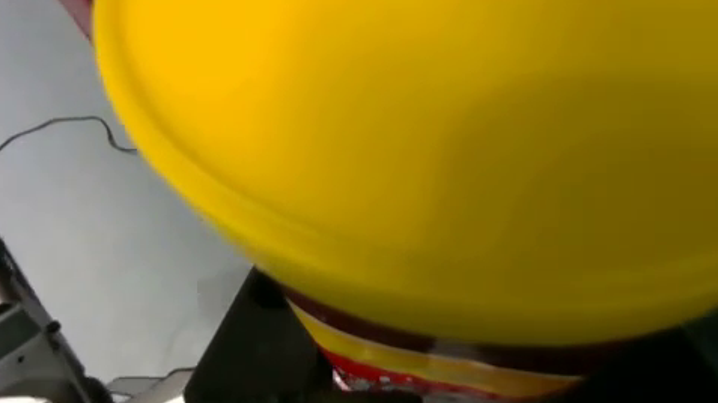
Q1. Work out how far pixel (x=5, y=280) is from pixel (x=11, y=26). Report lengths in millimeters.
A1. Around 1586 millimeters.

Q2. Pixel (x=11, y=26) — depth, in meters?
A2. I'd say 1.663 meters.

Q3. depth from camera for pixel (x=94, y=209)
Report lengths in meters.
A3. I'd estimate 1.394 meters.

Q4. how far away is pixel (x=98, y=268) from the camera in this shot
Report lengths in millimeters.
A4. The depth is 1319 millimeters.

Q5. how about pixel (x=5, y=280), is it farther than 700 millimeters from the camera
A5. no

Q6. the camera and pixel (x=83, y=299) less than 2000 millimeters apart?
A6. yes

